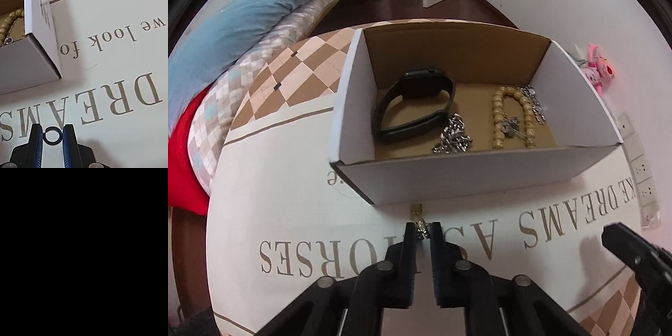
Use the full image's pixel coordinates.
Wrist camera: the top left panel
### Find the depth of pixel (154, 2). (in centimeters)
Around 20 cm.

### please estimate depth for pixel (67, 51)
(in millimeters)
Around 191 mm.

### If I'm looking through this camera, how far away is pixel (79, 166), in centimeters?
Around 8 cm.

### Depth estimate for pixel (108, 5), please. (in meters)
Around 0.20 m.

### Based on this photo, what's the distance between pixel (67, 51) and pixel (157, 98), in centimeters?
Around 10 cm.

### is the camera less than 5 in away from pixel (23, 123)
Nope.

